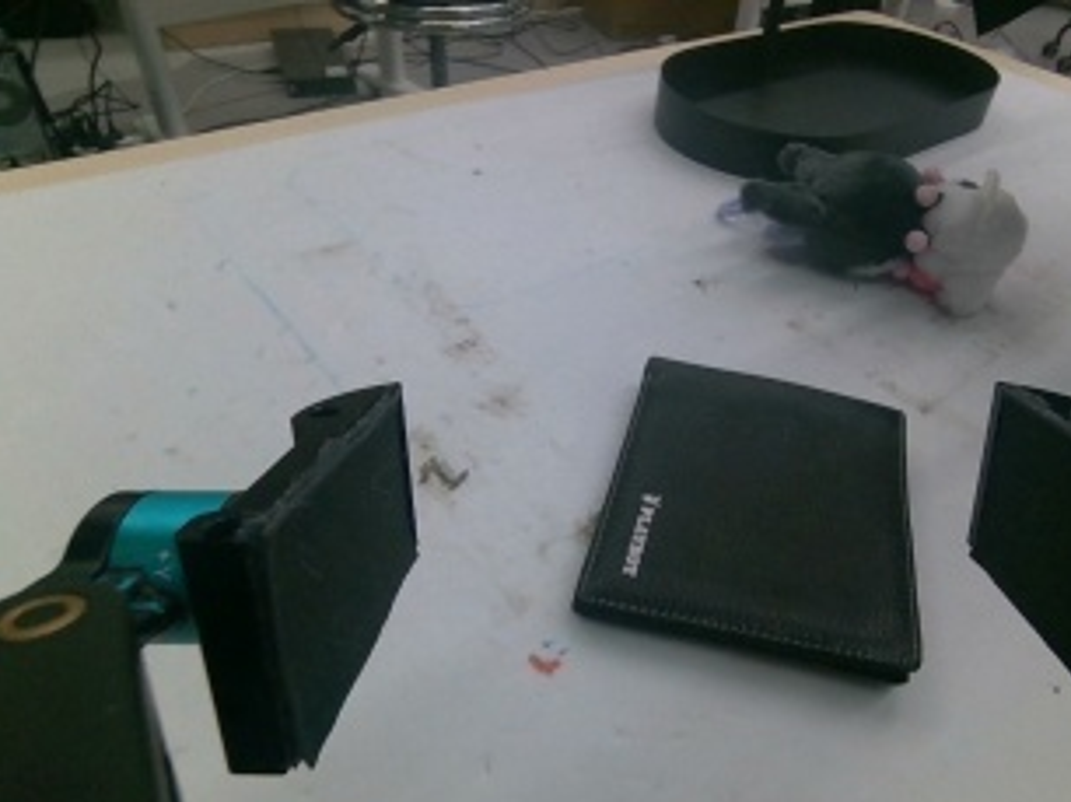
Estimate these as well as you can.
1. If a hook dragged the wallet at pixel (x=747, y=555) horizontally until it lined up with the picture's centre, would it move right or left? Format: JSON
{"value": "left"}
2. Which has less clearance from the photo's bottom edge, the plush toy or the wallet? Format: JSON
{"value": "the wallet"}
3. Suppose the image were accidentally flipped left-to-right. On which side of centre would the wallet then be, right or left? Format: JSON
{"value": "left"}
4. Which way, left or right, should you tell someone standing behind the camera and facing the same way to turn so the tray at pixel (x=834, y=85) is straight ahead? Format: JSON
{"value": "right"}
5. If the robot must leave behind whichever item appears nearer the top of the photo, which of the wallet or the plush toy does it take? Format: JSON
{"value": "the wallet"}
6. The plush toy lands on which side, right or left, if the image is flipped side-to-side? Format: JSON
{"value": "left"}
